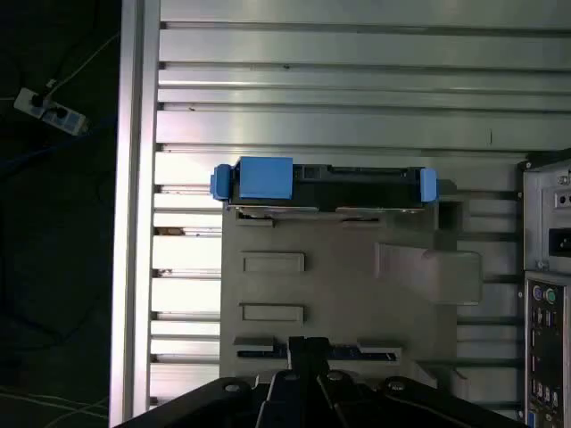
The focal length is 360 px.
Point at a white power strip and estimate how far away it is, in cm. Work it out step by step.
Position in the image: (72, 122)
Edges: (47, 122), (56, 102)
Size in the image = √((56 − 47)² + (122 − 102)²) = 22 px
Real size ≈ 7.2 cm
Depth = focal length × real size / size in the image = 360 × 7.2 / 22 = 117.8 cm
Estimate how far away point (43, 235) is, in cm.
113.3
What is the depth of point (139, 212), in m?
0.331
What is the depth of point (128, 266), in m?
0.329
